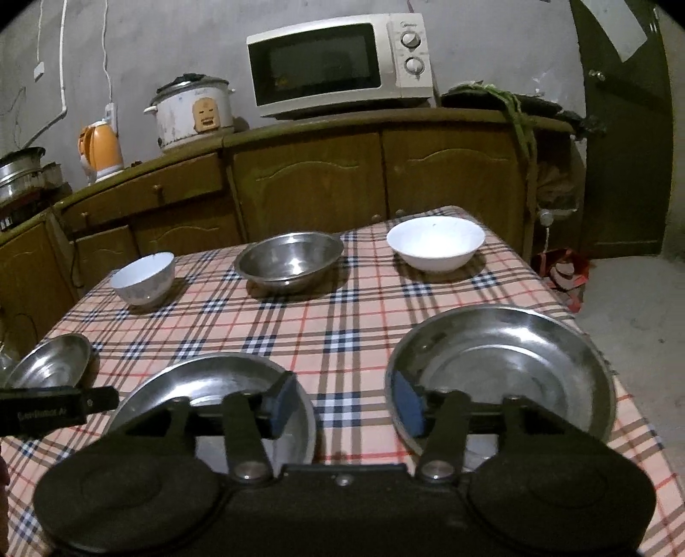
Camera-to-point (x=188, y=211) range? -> 30.6 in.
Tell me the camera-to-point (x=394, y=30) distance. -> 22.1 in.
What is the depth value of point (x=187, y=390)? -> 11.7 in.
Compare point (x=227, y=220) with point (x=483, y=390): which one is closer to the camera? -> Point (x=483, y=390).
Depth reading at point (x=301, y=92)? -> 26.5 in.
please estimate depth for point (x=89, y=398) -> 6.0 in.
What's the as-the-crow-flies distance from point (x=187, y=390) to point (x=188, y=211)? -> 25.4 in.
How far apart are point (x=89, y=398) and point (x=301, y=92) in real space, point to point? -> 31.0 in.
